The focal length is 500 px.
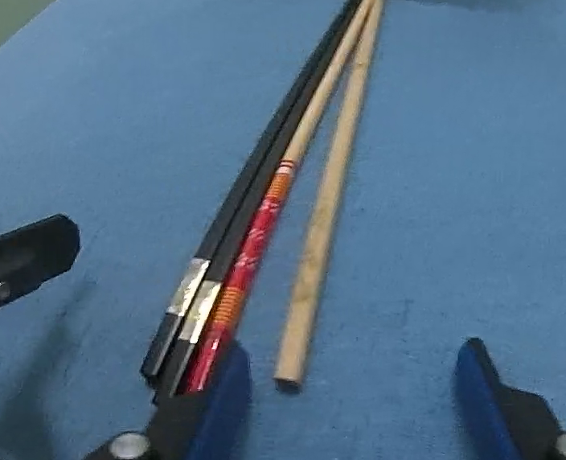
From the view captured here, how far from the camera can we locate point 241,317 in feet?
0.469

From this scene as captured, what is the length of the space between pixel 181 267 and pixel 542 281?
11.3 cm

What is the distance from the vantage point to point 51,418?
0.432 feet

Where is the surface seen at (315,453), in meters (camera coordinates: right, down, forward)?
(0.007, 0.055, 0.114)

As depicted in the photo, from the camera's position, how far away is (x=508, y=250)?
13.9 centimetres

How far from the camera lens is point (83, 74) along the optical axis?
264 mm

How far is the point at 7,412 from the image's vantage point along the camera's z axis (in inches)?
5.32

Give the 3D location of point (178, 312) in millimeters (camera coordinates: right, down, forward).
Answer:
(-31, 24, 143)

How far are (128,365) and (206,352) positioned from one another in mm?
27

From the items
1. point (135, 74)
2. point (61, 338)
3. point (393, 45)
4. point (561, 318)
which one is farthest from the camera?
point (135, 74)

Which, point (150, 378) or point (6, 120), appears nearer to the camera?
point (150, 378)

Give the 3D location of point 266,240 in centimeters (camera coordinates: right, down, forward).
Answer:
(-0.5, 0.3, 15.8)

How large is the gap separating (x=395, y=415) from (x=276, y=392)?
0.104 ft

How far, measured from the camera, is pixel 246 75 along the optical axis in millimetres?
226

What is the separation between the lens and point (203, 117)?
21.0cm

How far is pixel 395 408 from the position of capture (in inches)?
4.59

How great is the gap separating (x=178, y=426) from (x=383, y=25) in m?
0.218

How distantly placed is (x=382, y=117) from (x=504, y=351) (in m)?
0.106

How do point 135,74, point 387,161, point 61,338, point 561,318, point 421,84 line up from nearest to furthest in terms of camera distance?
point 561,318
point 61,338
point 387,161
point 421,84
point 135,74

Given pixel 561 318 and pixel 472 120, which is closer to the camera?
pixel 561 318

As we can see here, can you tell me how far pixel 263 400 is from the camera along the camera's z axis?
0.411 ft

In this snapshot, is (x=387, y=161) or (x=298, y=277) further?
(x=387, y=161)
